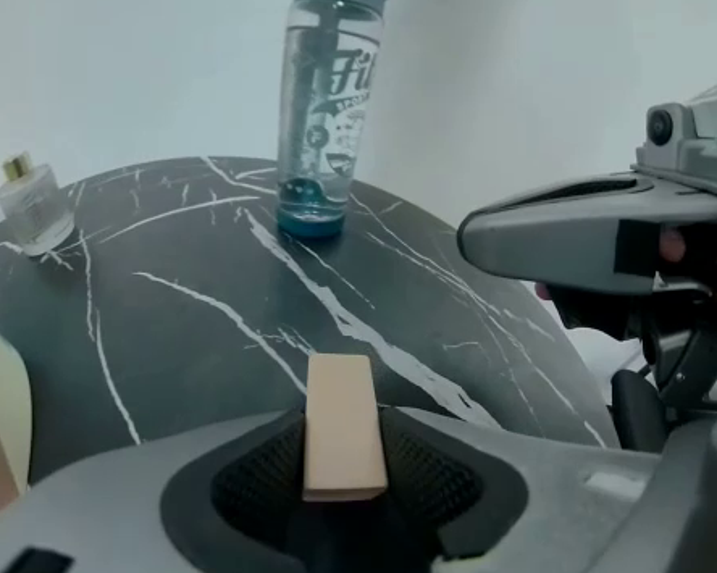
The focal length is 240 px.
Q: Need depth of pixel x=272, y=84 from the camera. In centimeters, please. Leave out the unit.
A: 33.7
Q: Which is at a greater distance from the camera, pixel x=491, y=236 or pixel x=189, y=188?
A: pixel x=189, y=188
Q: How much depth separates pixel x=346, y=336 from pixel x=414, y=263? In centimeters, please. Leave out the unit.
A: 7.7
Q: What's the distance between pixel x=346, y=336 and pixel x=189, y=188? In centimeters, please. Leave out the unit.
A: 27.6
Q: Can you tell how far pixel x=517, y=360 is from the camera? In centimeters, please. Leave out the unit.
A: 18.0
